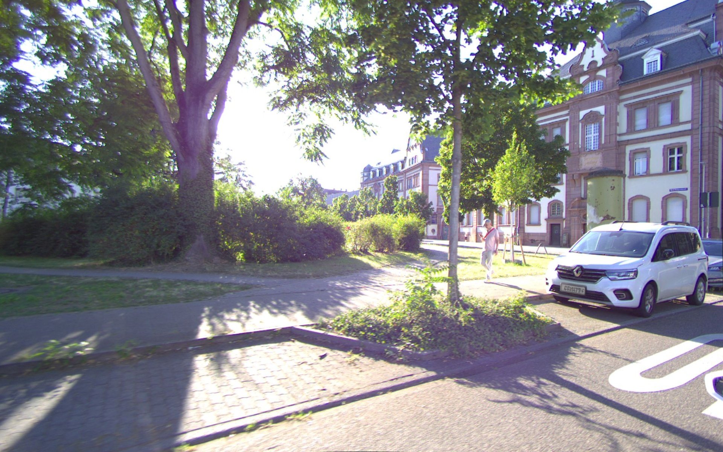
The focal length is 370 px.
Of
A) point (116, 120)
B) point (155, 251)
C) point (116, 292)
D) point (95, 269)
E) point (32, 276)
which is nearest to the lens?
point (116, 292)

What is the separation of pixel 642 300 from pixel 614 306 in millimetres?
1168

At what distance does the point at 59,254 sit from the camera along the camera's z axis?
14035 millimetres

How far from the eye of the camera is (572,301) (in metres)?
7.87

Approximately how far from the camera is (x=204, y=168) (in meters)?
11.7

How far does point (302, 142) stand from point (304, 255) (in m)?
3.96

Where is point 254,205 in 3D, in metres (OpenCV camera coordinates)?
(-3.85, -0.80, 13.03)

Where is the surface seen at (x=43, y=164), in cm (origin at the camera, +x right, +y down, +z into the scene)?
(-1279, -248, 1480)

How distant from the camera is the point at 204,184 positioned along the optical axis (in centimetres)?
1160

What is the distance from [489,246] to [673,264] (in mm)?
3985

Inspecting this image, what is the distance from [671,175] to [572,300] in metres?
33.8

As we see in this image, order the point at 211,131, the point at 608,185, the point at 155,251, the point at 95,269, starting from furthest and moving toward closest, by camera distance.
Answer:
the point at 608,185 > the point at 211,131 > the point at 155,251 > the point at 95,269

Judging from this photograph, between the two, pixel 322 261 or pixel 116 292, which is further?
pixel 322 261

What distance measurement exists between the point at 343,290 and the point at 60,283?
5505 mm

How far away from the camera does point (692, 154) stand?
103 ft

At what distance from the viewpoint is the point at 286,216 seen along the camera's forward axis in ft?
42.3

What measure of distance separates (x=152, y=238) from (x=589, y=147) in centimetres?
4035

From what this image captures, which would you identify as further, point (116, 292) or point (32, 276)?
point (32, 276)

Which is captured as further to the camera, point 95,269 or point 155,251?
point 155,251

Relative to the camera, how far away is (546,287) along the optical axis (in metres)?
7.88

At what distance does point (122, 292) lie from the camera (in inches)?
269

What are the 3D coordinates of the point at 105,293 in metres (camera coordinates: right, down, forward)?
(-4.53, 1.10, 6.50)

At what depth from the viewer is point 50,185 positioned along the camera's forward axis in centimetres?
1489
